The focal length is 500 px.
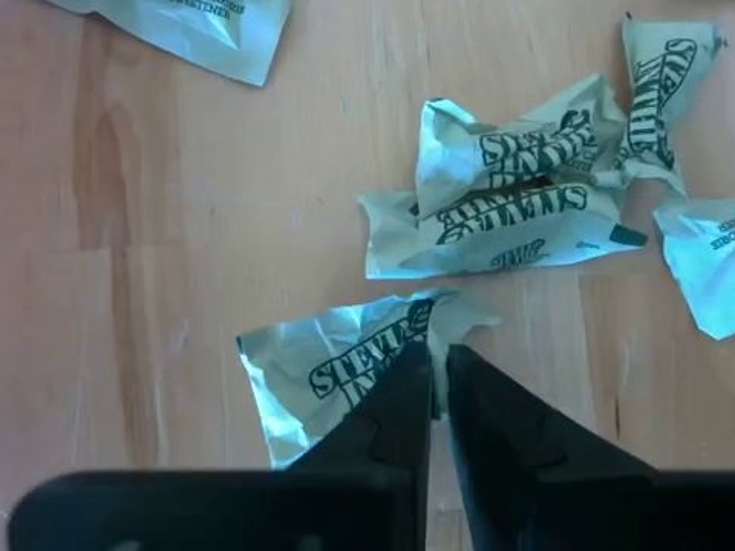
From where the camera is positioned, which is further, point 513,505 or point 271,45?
point 271,45

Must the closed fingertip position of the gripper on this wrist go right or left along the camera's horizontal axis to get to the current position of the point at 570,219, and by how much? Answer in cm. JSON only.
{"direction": "right", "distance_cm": 2.6}

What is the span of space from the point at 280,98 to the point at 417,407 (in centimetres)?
7.7

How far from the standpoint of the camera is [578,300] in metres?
0.111

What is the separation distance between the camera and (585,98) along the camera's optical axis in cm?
10.6

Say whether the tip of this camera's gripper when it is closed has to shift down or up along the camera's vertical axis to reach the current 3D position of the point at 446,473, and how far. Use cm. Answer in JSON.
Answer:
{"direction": "down", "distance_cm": 2.4}

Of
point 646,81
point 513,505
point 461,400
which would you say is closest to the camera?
point 513,505

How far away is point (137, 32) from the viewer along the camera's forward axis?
113 mm

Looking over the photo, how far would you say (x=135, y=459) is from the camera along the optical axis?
0.352 ft

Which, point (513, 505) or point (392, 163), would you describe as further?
point (392, 163)

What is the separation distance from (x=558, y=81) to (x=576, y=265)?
0.044 metres

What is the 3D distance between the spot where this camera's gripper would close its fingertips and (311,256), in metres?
0.037

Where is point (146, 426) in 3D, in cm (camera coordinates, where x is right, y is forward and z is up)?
(-4.7, 10.8, -3.2)

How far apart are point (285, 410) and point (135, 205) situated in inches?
2.20

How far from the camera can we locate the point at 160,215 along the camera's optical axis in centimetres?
11.2

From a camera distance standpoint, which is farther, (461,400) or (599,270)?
(599,270)

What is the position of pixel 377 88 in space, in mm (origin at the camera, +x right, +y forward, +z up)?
(2, 115, 43)

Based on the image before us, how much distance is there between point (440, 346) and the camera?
105 millimetres

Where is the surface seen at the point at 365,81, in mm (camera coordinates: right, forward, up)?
(0, 115, 45)

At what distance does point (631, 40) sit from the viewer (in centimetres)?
11.4

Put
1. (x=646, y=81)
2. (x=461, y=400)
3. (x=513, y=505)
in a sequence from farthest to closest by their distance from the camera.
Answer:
1. (x=646, y=81)
2. (x=461, y=400)
3. (x=513, y=505)

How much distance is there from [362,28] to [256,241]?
5.5 cm

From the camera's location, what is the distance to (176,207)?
0.367ft

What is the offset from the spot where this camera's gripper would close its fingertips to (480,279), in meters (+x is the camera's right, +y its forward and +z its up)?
(0.010, 0.003, 0.019)

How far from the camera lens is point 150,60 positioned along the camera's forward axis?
0.114 m

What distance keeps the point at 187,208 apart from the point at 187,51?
0.117ft

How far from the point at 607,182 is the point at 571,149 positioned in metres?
0.010
